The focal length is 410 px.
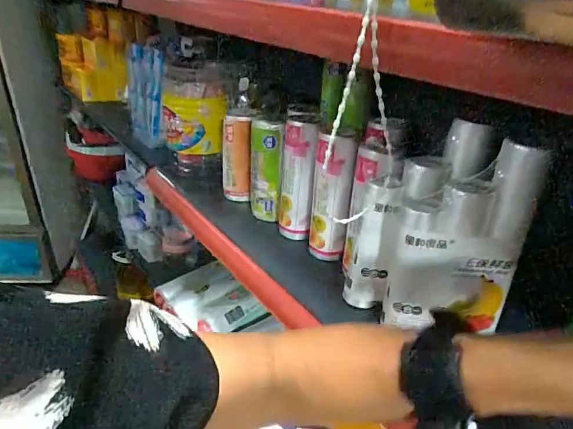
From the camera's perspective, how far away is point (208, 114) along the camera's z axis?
871mm

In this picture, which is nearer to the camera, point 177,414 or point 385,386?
point 177,414

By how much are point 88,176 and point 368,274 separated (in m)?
1.51

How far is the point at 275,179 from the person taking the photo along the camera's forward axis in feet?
2.39

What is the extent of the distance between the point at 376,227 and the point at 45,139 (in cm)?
170.9

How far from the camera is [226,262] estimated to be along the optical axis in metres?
0.70

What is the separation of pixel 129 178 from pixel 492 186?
50.44 inches

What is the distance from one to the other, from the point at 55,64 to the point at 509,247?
5.821ft

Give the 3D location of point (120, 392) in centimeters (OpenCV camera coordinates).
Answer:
(-8.6, 9.2, 21.6)

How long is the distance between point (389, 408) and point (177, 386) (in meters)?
0.14

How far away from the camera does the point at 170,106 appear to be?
902mm

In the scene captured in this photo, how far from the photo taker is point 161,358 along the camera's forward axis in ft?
0.74

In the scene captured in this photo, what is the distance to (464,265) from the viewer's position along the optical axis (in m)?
0.45

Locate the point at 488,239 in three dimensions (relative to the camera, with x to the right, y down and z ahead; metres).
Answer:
(0.215, 0.026, 0.437)

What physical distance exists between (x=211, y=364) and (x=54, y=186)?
1.83m

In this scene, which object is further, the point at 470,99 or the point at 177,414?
the point at 470,99

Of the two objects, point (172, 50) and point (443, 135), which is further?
point (172, 50)

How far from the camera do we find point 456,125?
0.47 m

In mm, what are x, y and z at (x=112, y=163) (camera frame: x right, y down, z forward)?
(-681, -203, 1636)

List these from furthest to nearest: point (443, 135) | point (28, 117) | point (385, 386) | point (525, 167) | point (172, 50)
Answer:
point (28, 117)
point (172, 50)
point (443, 135)
point (525, 167)
point (385, 386)

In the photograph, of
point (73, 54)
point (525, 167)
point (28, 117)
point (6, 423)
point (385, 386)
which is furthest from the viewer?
point (28, 117)

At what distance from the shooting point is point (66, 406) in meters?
0.16

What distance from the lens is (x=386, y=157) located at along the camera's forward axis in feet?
1.71
